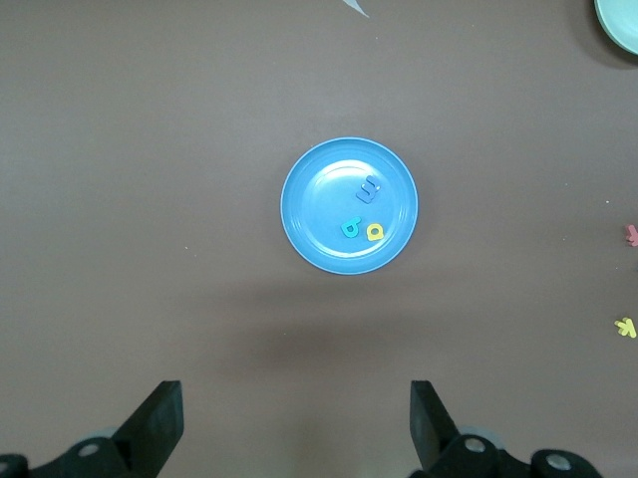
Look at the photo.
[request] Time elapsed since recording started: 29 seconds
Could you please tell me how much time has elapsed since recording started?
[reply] 29 seconds
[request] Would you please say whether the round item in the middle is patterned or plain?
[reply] It is plain blue with a few shiny reflections.
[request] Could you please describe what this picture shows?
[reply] A blue plate holding three small colourful letter-shaped pieces sits on a plain surface, with more small pieces and part of another dish at the right, and two dark gripper fingers at the bottom.
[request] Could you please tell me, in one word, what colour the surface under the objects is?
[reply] Grey
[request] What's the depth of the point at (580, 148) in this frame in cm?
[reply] 56.6 cm
